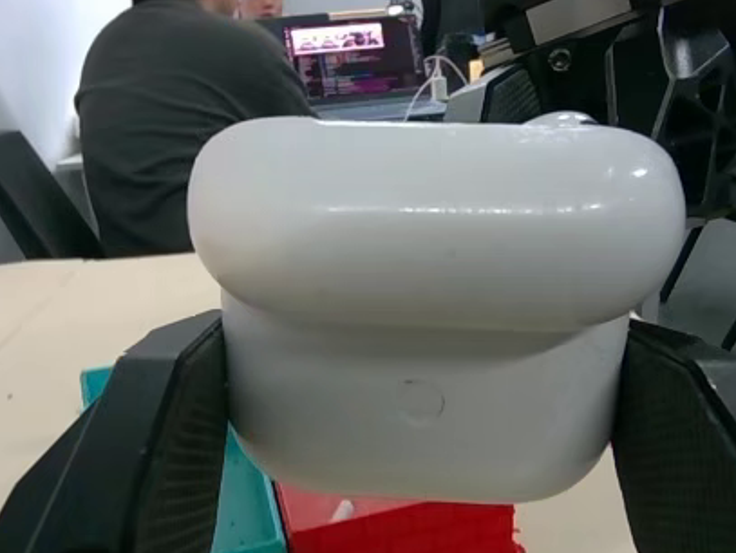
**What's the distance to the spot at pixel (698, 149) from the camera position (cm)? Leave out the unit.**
15.1

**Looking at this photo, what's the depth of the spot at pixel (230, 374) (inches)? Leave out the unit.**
3.7

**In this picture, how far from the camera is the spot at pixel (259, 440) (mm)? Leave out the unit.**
93

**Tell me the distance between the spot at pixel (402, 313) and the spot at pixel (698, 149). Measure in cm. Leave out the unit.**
10.1

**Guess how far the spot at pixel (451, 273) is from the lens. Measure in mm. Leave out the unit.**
78

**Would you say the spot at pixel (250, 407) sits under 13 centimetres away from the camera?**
Yes.

